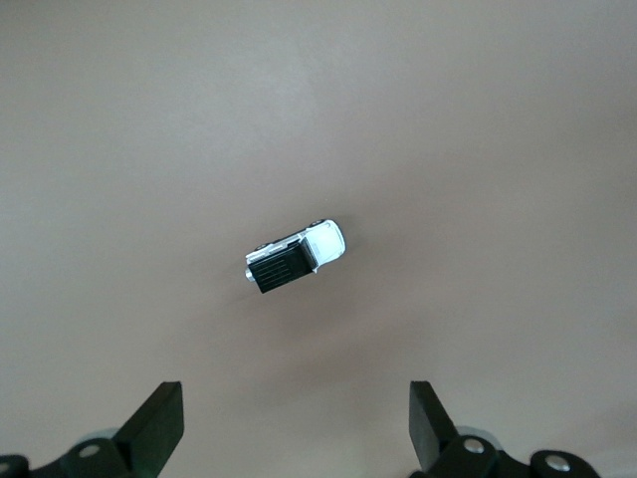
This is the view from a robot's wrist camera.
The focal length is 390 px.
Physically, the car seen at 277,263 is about 13 cm in length.
